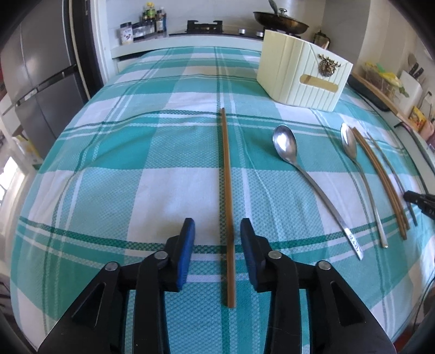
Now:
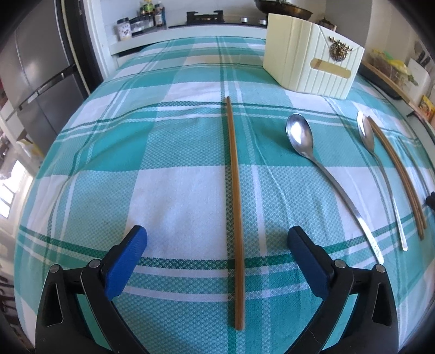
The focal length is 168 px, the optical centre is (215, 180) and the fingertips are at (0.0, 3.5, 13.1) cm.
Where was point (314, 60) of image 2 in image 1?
[303, 76]
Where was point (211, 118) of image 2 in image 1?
[207, 127]
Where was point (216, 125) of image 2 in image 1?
[212, 133]
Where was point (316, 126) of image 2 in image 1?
[301, 136]
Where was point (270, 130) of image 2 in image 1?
[259, 139]
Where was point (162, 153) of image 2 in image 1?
[164, 155]
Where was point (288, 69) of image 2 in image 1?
[279, 83]
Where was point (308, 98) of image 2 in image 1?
[296, 110]
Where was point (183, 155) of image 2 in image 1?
[183, 157]
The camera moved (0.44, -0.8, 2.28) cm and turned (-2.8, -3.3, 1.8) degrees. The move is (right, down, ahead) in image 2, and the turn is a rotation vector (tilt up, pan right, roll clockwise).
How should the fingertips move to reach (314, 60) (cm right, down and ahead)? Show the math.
In image 1: (303, 76)
Lens distortion: too large to triangulate
Depth ≈ 16.9 cm
Right of the camera ≈ 14.6 cm
Down from the camera ≈ -17.6 cm
From the fingertips = (right, down, depth) − fingertips = (14.6, -17.6, 16.9) − (0.0, 3.5, 13.1) = (14.6, -21.1, 3.8) cm
Is that point where the fingertips would close? no
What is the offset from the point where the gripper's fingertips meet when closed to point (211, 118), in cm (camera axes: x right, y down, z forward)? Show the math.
In image 1: (207, 127)
Lens distortion: small
Corrected for the turn = (207, 127) rotated by (2.8, 3.3, -1.8) degrees = (215, 118)
Shift in x = 215 − 211 = 4 px, too small to triangulate
Depth ≈ 17.5 cm
Right of the camera ≈ -0.5 cm
Down from the camera ≈ -6.7 cm
From the fingertips = (right, down, depth) − fingertips = (-0.5, -6.7, 17.5) − (0.0, 3.5, 13.1) = (-0.5, -10.2, 4.4) cm
Is that point where the fingertips would close? no
